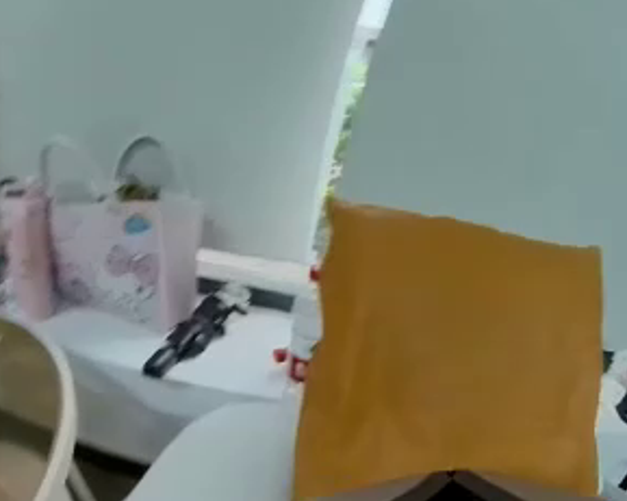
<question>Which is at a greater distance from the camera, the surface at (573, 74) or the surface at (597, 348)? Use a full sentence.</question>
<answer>Of the surface at (573, 74) and the surface at (597, 348), the camera is farther from the surface at (573, 74).</answer>
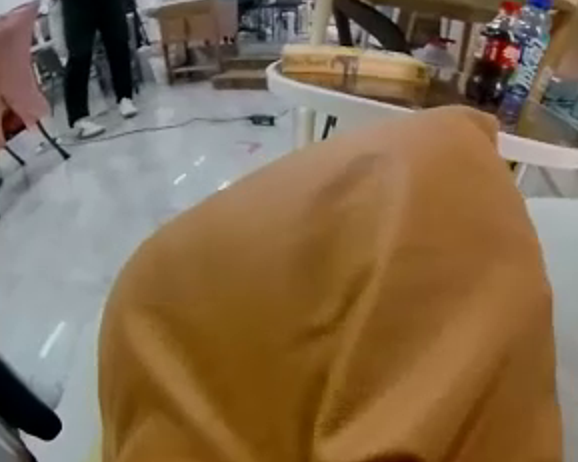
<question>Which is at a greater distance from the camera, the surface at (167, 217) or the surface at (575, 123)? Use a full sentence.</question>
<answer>Of the surface at (167, 217) and the surface at (575, 123), the camera is farther from the surface at (167, 217).</answer>
